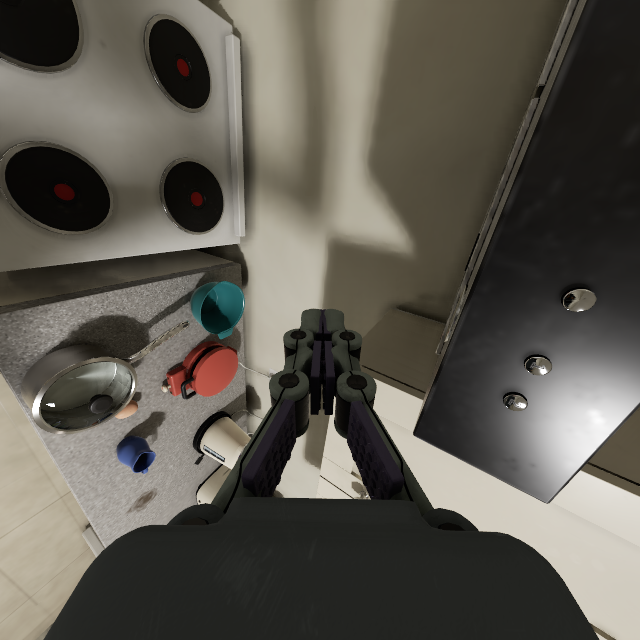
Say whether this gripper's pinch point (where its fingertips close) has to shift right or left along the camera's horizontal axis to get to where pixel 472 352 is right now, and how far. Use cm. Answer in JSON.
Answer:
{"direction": "right", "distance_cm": 12.0}

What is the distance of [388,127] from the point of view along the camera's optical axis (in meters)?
0.565

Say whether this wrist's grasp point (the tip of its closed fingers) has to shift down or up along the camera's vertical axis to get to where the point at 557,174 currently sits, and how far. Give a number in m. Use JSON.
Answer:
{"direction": "up", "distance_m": 0.094}

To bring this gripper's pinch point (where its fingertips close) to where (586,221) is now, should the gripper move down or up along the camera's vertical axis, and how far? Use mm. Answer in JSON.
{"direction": "up", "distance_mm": 67}

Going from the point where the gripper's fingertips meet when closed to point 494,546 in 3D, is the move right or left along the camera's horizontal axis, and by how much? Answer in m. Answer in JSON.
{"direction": "right", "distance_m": 0.027}

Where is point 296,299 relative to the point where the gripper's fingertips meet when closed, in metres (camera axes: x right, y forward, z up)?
(-0.085, 0.740, 0.084)

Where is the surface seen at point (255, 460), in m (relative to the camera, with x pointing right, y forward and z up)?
(-0.017, 0.067, -0.038)

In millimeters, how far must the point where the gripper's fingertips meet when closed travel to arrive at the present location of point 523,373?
158

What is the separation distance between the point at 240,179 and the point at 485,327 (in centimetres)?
82.0

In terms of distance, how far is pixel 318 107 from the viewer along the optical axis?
0.628 metres

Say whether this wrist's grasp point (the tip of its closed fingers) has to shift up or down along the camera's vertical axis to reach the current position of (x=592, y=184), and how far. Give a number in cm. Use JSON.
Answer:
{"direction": "up", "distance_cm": 8.5}

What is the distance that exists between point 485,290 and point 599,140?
0.092 meters

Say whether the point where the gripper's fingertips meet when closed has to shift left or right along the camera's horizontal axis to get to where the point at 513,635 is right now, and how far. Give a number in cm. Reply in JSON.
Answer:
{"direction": "right", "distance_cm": 2.4}

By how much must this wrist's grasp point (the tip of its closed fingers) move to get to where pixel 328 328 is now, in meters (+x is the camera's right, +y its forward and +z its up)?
(0.003, -0.012, 0.007)

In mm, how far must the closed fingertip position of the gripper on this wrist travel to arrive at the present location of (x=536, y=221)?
151

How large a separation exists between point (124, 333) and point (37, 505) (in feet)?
5.431

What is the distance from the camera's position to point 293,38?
60.5 centimetres

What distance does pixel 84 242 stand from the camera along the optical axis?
0.530 m

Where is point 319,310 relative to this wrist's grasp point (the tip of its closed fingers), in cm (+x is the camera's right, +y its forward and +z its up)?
(-0.2, 0.5, 1.6)

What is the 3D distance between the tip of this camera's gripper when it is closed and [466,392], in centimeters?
15.1
